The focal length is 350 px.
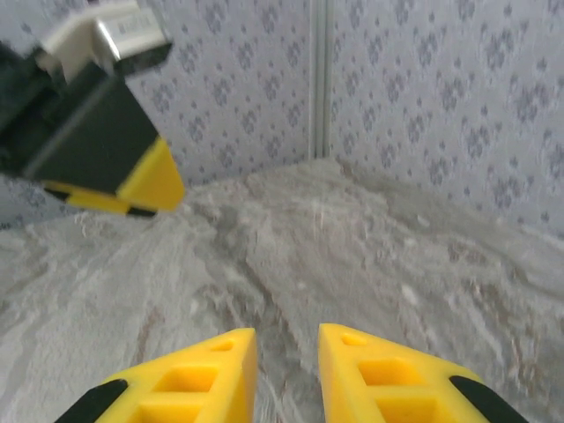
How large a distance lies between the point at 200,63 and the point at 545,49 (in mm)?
531

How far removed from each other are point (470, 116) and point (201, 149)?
0.484m

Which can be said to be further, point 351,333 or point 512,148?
point 512,148

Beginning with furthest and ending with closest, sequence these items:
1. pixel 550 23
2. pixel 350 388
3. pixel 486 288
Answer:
pixel 550 23
pixel 486 288
pixel 350 388

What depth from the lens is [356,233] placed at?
0.479m

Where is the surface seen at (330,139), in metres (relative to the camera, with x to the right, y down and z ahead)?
(0.114, -0.173, 0.824)

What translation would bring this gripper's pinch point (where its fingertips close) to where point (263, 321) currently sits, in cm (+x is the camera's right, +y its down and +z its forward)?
(-2.0, 7.0, 23.8)

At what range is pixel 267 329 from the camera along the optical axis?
322mm

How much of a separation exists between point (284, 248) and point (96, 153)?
32.0cm

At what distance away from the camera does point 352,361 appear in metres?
0.070

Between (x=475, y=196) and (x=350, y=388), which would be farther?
(x=475, y=196)

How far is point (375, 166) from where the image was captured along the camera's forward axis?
72.2cm

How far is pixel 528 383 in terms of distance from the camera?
263 millimetres

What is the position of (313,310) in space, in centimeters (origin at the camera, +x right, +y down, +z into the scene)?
(3.0, 9.9, 34.4)

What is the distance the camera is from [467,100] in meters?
0.526

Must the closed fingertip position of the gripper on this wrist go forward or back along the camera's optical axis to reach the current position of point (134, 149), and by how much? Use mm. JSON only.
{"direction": "forward", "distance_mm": 66}

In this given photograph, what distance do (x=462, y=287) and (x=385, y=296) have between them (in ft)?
0.286

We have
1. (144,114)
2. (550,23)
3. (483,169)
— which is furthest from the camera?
(483,169)

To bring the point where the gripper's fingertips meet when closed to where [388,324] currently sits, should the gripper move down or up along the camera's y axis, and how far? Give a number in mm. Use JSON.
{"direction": "down", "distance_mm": 71}

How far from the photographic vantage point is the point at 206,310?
348mm

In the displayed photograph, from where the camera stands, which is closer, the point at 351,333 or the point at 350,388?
the point at 350,388

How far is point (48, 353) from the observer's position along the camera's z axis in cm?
30.1

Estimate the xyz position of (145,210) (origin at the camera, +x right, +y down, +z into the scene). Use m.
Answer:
(-0.109, -0.001, 0.272)

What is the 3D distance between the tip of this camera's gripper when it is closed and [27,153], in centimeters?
13.4

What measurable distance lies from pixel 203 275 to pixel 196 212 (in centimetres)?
17.6

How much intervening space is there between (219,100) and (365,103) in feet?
0.967

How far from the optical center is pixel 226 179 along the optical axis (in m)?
0.685
